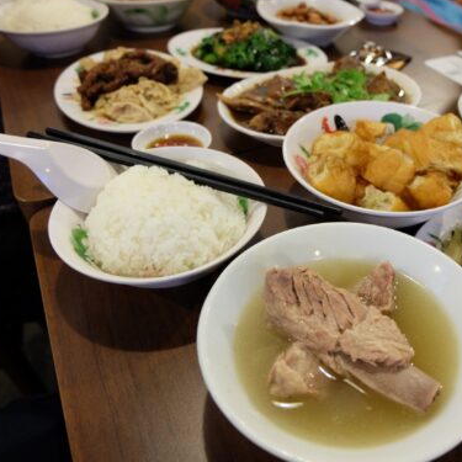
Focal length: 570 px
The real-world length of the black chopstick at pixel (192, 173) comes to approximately twenty-two centimetres.
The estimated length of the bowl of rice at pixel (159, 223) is thirteen centimetres.
